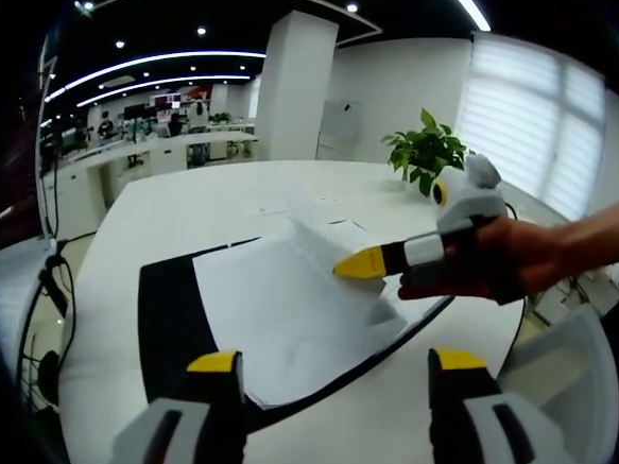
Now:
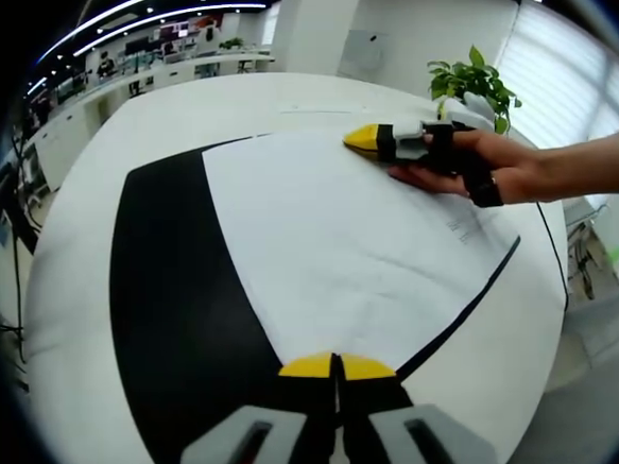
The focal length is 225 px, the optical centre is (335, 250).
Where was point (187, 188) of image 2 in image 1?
[184, 289]
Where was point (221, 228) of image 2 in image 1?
[207, 318]
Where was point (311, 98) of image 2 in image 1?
[279, 196]
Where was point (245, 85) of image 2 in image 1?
[226, 183]
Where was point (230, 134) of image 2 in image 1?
[212, 243]
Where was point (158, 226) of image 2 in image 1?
[168, 314]
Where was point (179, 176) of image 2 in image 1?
[178, 279]
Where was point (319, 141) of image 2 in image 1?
[274, 248]
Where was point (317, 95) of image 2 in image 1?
[285, 191]
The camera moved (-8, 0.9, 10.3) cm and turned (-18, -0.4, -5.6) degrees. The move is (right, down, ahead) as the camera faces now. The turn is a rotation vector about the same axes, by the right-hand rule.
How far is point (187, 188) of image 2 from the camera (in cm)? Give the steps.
Same point in image 1: (184, 289)
Lens distortion: too large to triangulate
Depth: about 18.3 cm
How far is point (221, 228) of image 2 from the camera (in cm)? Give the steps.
Same point in image 1: (207, 318)
Lens distortion: too large to triangulate
Depth: about 16.3 cm
